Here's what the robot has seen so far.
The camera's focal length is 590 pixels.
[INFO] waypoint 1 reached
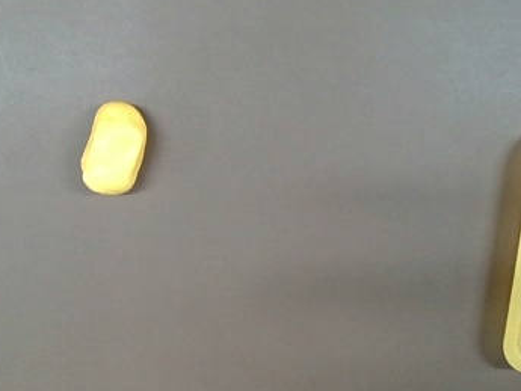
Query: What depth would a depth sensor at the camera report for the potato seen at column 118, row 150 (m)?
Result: Looks like 0.562 m.
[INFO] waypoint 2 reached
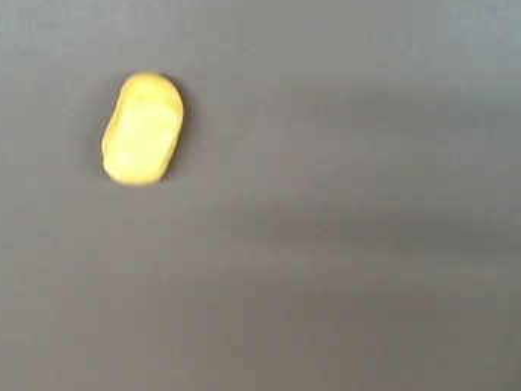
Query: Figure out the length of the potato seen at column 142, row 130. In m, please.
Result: close to 0.095 m
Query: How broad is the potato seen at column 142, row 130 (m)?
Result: The potato seen at column 142, row 130: about 0.056 m.
